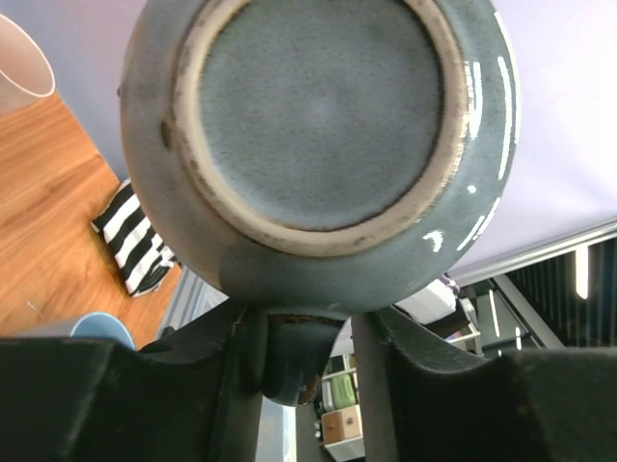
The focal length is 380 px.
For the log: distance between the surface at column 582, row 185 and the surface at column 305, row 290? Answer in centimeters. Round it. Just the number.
90
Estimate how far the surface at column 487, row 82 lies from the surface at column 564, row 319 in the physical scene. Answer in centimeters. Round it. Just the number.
441
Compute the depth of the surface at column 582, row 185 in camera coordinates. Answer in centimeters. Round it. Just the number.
77
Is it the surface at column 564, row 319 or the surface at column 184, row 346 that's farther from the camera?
surface at column 564, row 319
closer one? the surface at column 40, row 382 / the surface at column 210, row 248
surface at column 40, row 382
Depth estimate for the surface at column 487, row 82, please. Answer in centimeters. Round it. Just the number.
7
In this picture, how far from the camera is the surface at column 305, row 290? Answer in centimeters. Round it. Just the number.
7
